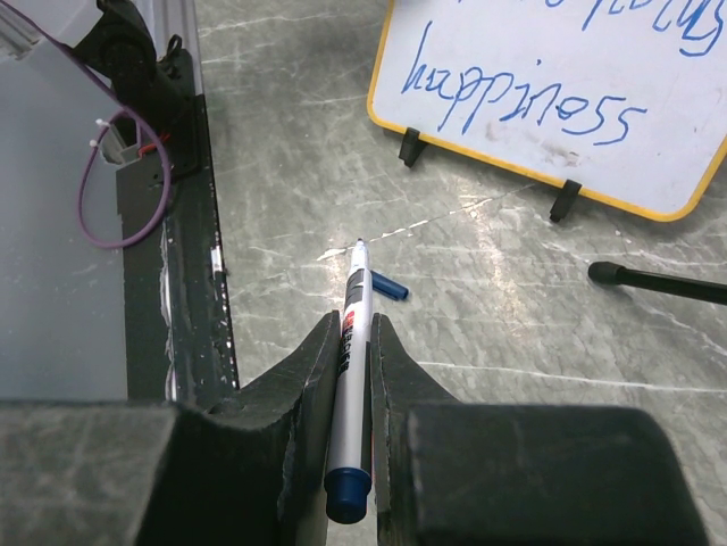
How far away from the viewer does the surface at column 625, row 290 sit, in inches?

Looks like 14.1 inches.

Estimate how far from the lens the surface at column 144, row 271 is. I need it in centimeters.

Roughly 48.5 centimeters.

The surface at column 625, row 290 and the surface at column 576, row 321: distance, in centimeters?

approx 4.6 centimeters

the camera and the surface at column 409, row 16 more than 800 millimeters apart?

no

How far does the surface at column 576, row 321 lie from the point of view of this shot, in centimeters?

I'd say 35.9 centimeters.

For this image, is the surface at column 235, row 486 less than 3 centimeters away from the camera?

no

